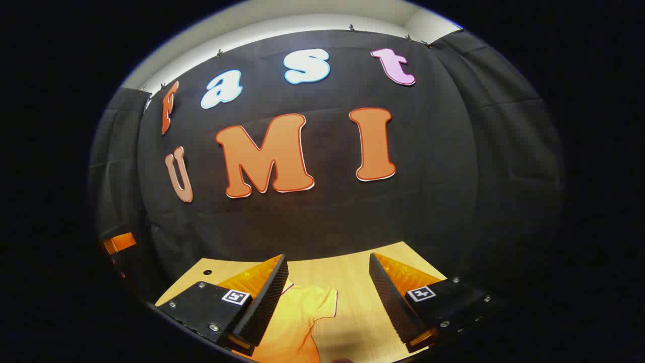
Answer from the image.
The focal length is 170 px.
> Report the point-to-point distance between the point at (x=410, y=116) and the table located at (x=352, y=272).
approximately 71.0 cm
> Tell me how far into the scene the table located at (x=352, y=272) sits, measured from the camera.
approximately 51.3 cm
> Please estimate how far the point at (x=327, y=71) lies from the point at (x=343, y=217).
approximately 65.2 cm
> What's the depth of the point at (x=345, y=119) in this frame?
approximately 51.5 cm
> What distance is the point at (x=348, y=304) from the camera at?
approximately 34.6 cm
